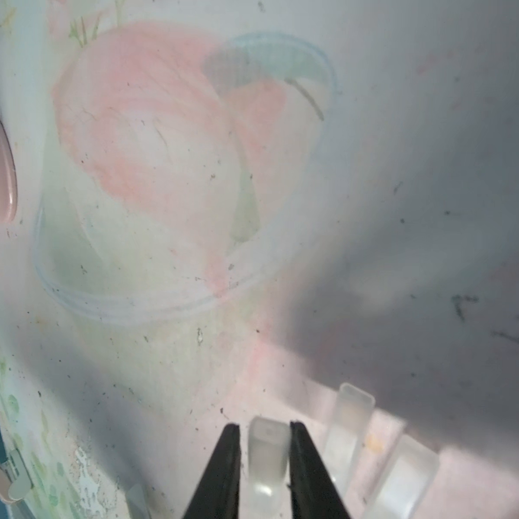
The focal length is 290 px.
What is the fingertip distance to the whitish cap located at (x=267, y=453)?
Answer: 0.4 inches
